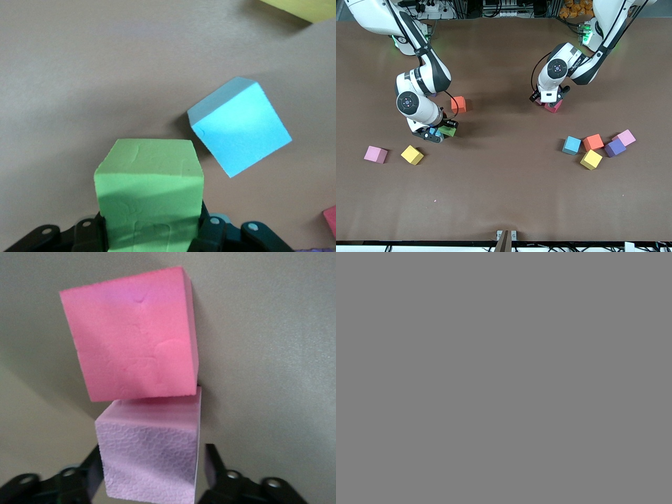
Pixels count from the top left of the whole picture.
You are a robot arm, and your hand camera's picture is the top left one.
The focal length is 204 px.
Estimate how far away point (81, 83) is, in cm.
21.2
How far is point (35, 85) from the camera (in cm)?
21.4
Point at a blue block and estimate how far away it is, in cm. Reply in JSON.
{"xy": [239, 126], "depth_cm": 16.1}
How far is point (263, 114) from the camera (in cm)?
15.7
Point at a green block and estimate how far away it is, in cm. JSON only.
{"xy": [149, 179], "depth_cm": 10.6}
